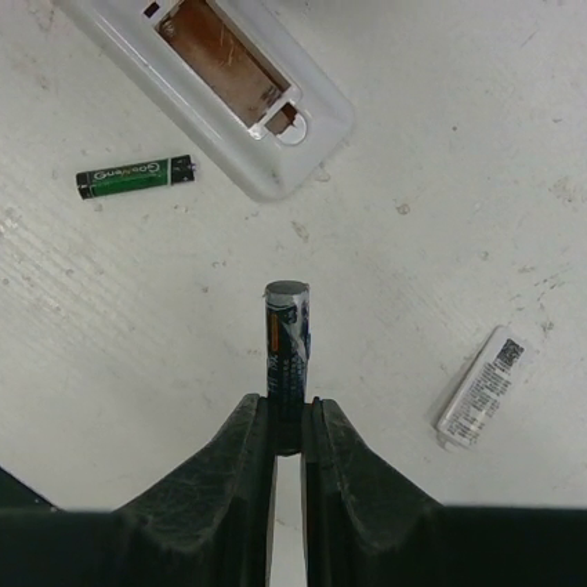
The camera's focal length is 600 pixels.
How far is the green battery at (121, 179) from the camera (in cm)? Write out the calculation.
Actual size ≈ 4.3 cm
Edge pixels: (77, 187), (194, 167)
Size in the image = √((194 - 77)² + (187 - 167)²) = 119 px
Distance from the camera = focal length × actual size / size in the image = 600 × 4.3 / 119 = 21.7 cm
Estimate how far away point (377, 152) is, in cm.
24.5
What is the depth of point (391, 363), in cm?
26.8
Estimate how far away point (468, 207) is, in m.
0.258
